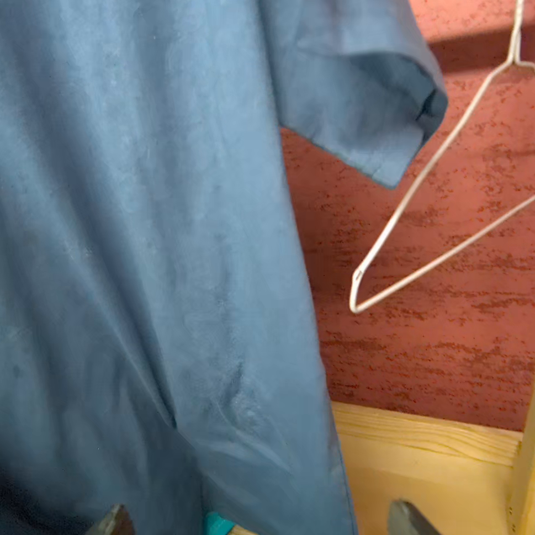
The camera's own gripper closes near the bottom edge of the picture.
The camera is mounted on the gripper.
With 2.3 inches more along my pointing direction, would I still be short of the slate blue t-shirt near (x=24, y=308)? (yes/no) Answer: Yes.
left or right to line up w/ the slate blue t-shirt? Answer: Left.
